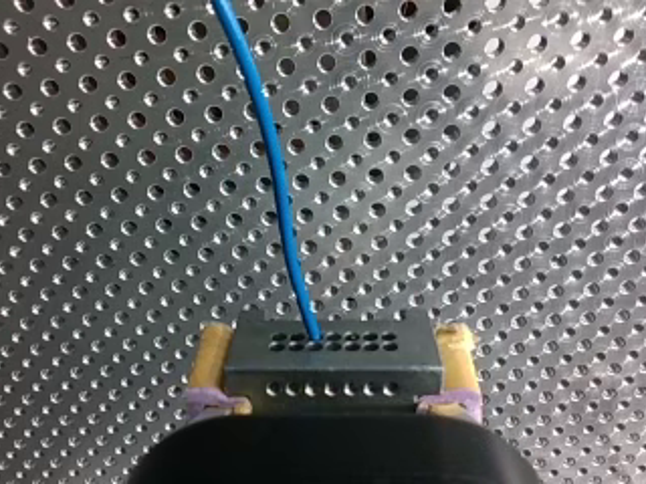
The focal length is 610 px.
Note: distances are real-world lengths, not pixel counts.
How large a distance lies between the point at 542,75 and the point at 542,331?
0.152m

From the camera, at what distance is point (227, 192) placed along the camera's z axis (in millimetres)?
333

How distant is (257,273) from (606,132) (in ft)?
0.658

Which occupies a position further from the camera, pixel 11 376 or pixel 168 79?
pixel 11 376

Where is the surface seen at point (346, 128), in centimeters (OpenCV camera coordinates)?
(1.2, -5.8, 31.3)

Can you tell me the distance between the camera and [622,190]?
0.321m

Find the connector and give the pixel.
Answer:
(332, 370)

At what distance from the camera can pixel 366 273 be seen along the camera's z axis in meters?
0.350

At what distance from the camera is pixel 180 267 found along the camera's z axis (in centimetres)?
35.4

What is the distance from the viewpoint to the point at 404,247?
34.2cm

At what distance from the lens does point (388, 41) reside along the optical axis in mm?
295

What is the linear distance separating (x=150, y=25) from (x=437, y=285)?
0.206m

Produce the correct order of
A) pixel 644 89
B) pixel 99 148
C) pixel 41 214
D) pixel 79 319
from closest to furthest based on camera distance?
pixel 644 89 < pixel 99 148 < pixel 41 214 < pixel 79 319

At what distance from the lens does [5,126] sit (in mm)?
320

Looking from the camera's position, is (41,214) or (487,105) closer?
(487,105)

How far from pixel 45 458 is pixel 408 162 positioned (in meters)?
0.330

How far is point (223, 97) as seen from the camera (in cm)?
30.8

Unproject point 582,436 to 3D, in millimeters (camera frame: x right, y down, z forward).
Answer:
(172, 129, 400)
